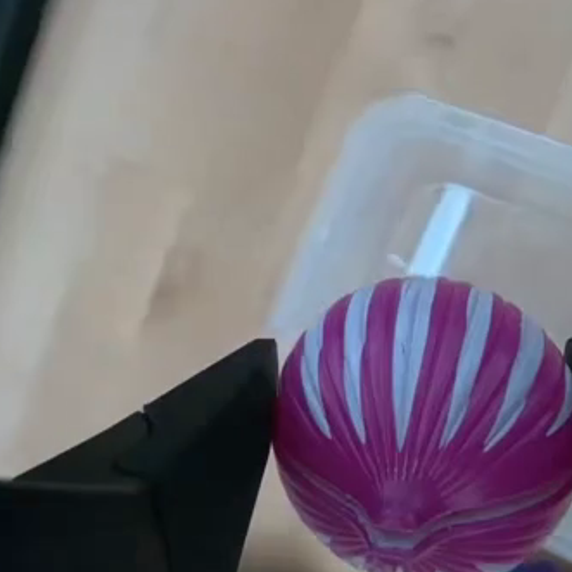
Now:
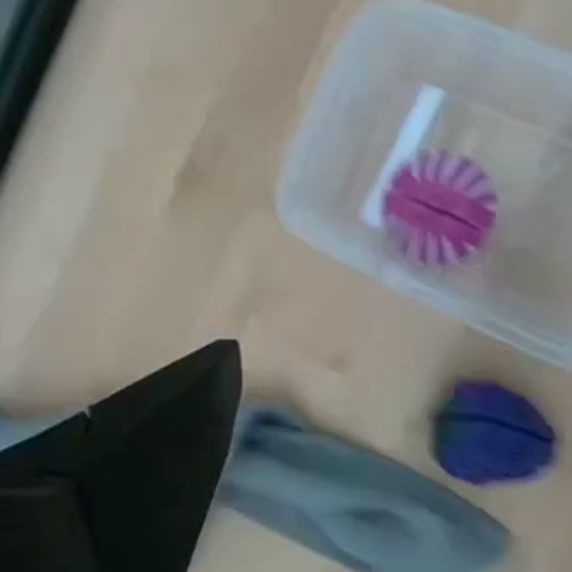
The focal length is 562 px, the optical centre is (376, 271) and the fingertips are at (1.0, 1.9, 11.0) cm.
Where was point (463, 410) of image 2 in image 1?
out of view
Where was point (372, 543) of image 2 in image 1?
out of view
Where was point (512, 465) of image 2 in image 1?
out of view
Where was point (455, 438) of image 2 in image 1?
out of view
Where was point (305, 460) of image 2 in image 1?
out of view
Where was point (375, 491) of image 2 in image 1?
out of view
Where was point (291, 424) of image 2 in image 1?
out of view
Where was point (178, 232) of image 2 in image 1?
[158, 351]
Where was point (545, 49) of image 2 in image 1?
out of view
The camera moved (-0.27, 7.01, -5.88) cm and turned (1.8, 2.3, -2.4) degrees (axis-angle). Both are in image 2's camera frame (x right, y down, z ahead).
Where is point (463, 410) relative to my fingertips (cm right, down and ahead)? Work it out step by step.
Match in image 1: out of view, so can't triangulate
Estimated depth ~ 25.4 cm
Right of the camera = (x - centre x) * depth / focal length = (463 - 376) * 25.4 / 562 = 3.9 cm
Down from the camera = (y - centre y) * depth / focal length = (410 - 271) * 25.4 / 562 = 6.3 cm
From the fingertips = (right, down, depth) - fingertips = (3.9, 6.3, 25.4) - (1.0, 1.9, 11.0) = (2.9, 4.4, 14.4) cm
Would closing now pinch that exact spot? no
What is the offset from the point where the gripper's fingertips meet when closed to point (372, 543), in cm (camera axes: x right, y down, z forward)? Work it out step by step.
Match in image 1: out of view, so can't triangulate
Estimated depth ~ 27.7 cm
Right of the camera = (x - centre x) * depth / focal length = (372 - 376) * 27.7 / 562 = -0.2 cm
Down from the camera = (y - centre y) * depth / focal length = (543 - 271) * 27.7 / 562 = 13.4 cm
From the fingertips = (right, down, depth) - fingertips = (-0.2, 13.4, 27.7) - (1.0, 1.9, 11.0) = (-1.2, 11.5, 16.7) cm
Would closing now pinch that exact spot? no
